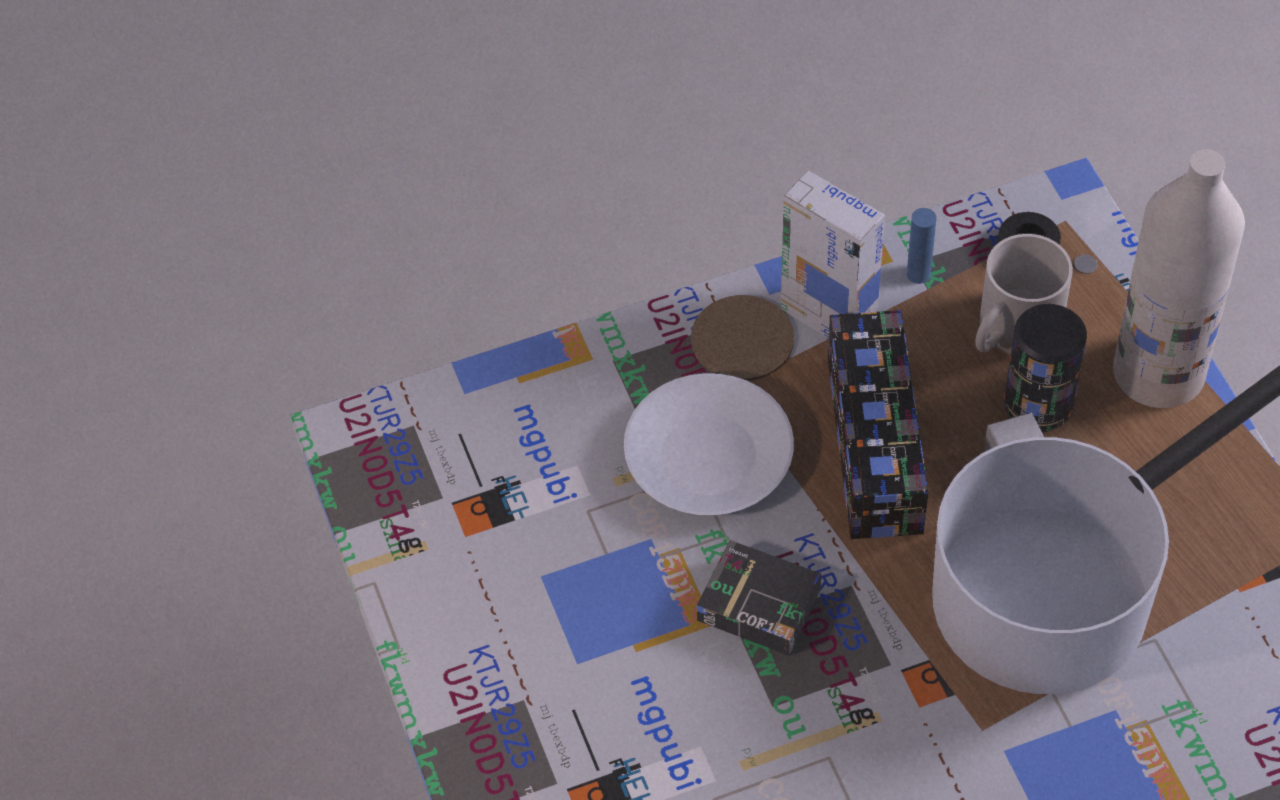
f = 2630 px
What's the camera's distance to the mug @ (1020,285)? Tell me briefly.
The depth is 8.4 ft.
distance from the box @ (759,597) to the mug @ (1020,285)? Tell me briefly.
About 1.5 ft apart.
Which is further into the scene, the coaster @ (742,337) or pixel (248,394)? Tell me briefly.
Pixel (248,394) is the farther one.
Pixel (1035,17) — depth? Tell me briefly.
About 12.3 ft from the camera.
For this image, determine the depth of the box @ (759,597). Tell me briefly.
Around 7.7 ft.
